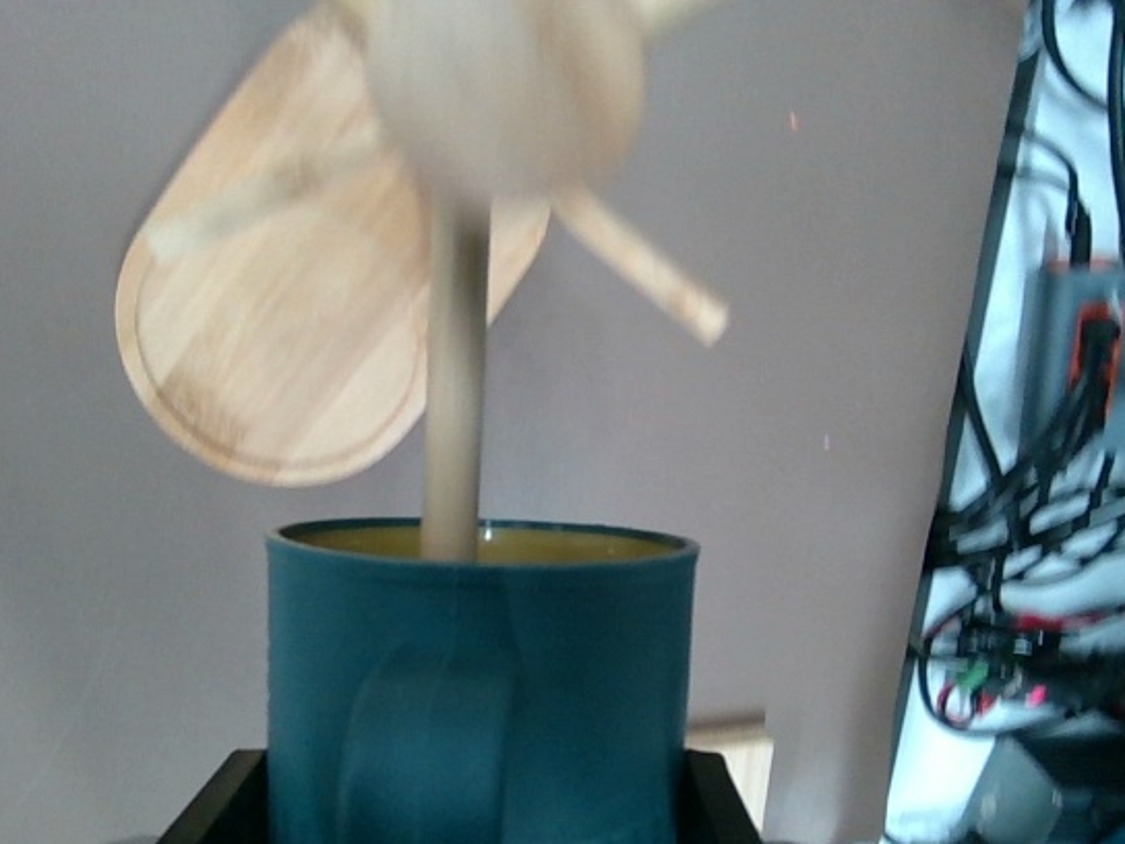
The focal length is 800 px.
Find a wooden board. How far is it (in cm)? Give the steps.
Location: (274, 342)
Endpoints: (272, 48), (272, 483)
Apparent span = 483 - 48 = 435 px
Physical span ≈ 18.1 cm
Distance = focal length × physical span / apparent span = 800 × 18.1 / 435 = 33.3 cm
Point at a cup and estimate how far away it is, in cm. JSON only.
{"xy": [474, 754], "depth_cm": 9.0}
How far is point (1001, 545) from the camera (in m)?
0.446
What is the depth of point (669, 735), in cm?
12.6
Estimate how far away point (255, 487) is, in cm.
38.9
